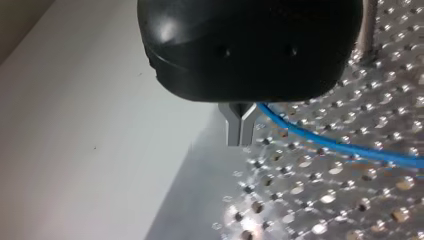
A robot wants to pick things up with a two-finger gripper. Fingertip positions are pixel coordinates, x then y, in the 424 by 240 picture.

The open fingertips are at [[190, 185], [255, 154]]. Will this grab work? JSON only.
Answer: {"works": false, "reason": "misses"}

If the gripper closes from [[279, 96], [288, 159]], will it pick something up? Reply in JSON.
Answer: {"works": true}

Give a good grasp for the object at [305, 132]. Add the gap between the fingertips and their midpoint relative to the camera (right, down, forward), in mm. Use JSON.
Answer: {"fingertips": [[278, 91], [290, 166]], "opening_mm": 58, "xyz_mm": [44, -2, 194]}

